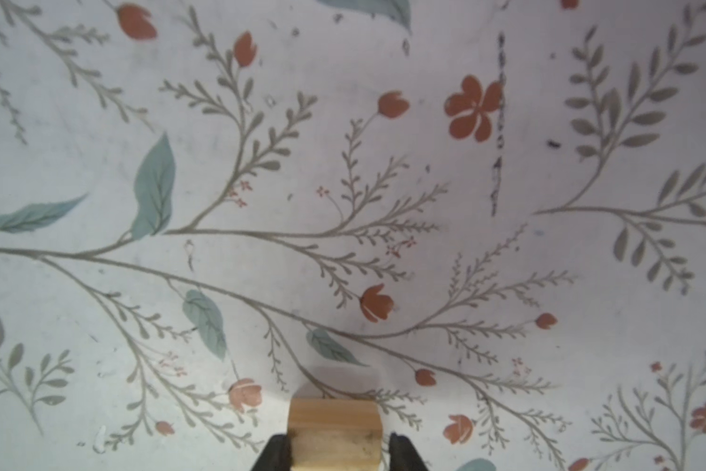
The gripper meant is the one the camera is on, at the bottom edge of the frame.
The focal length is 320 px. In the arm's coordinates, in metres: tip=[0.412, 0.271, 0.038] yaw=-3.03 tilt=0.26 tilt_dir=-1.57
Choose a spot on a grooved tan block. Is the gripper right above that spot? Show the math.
Grooved tan block: pixel (332, 427)
Spot straight below the gripper: (337, 452)
Error right in the image ≈ -0.002 m
Error up in the image ≈ 0.008 m
Image right, in the arm's axes = (cos(yaw), sin(yaw)) = (cos(-3.03), sin(-3.03)) = (-0.994, -0.111)
Image up, in the arm's axes = (-sin(yaw), cos(yaw)) = (0.111, -0.994)
Move = error right × image right + error up × image up = -0.002 × (-0.994, -0.111) + 0.008 × (0.111, -0.994) = (0.003, -0.008) m
Goal = tip + move = (0.412, 0.271) + (0.003, -0.008) = (0.415, 0.263) m
Length of the move = √(0.003² + (-0.008)²) = 0.009 m
Lined up (within 0.02 m)? 0.009 < 0.02, so yes
